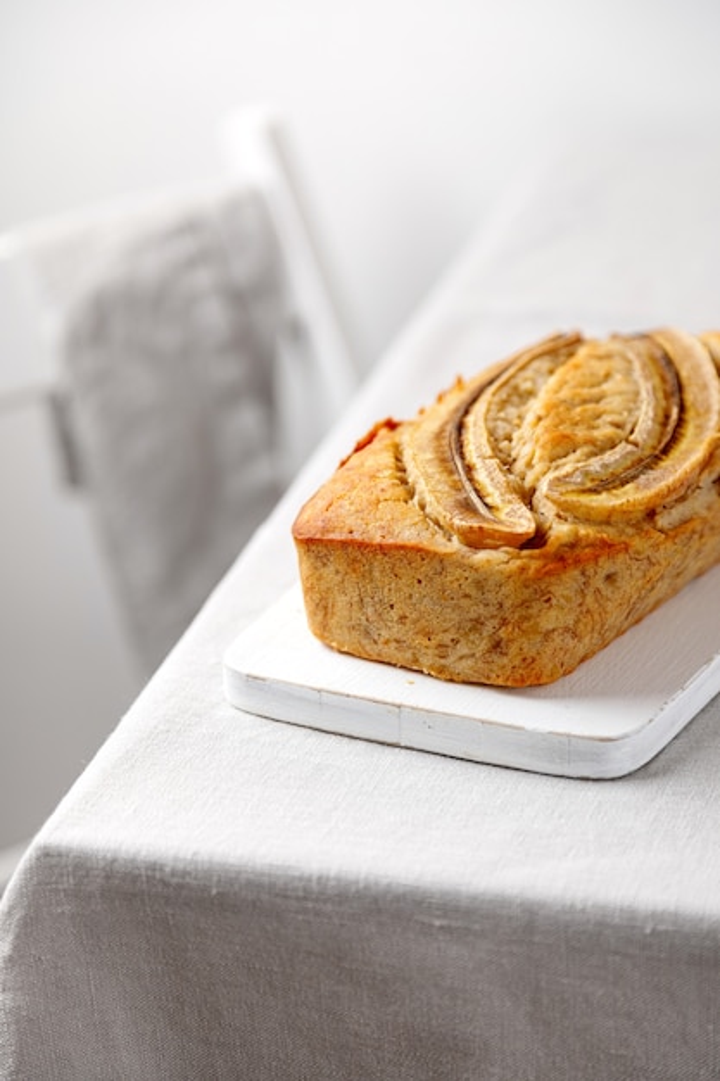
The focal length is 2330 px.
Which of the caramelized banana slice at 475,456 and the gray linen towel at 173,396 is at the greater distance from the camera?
The gray linen towel.
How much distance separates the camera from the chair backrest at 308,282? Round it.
Approx. 1.8 metres.
